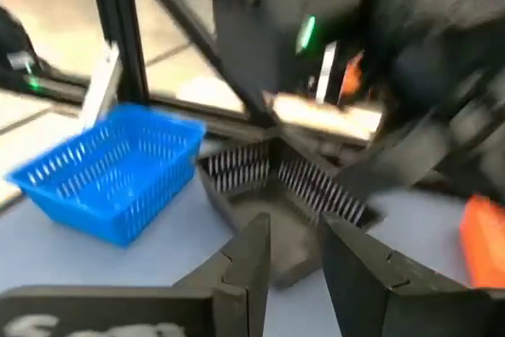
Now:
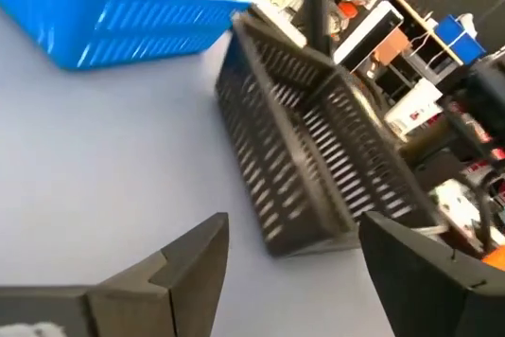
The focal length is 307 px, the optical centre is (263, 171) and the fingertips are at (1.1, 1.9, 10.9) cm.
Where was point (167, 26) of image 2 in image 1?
[165, 186]
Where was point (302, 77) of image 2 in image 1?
[259, 152]
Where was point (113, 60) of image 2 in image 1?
[148, 220]
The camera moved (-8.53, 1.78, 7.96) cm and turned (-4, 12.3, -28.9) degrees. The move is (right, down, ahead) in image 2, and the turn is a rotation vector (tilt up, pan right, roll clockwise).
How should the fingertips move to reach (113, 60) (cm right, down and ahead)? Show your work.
Same point in image 1: (148, 220)
Lens distortion: small
With the camera's turn undone = (148, 220) rotated by (4, -12.3, 28.9) degrees = (63, 117)
Parallax in y = 117 - 60 = 57 px
Pixels from centre = 117 - 171 = -54 px
Depth = (focal length * move down - pixels from centre * move ahead) / parallax = (307 * 1.78 - (-54) * 7.96) / 57 = (546.46 - (-429.84)) / 57 = 976.3 / 57 = 17.1 cm
Right of the camera = (x - centre x) * depth / focal length = (113 - 263) * 17.1 / 307 = -8.4 cm
Down from the camera = (y - centre y) * depth / focal length = (60 - 171) * 17.1 / 307 = -6.2 cm
From the fingertips = (right, down, depth) - fingertips = (-8.4, -6.2, 17.1) - (1.1, 1.9, 10.9) = (-9.5, -8.1, 6.2) cm
Between the fingers? no
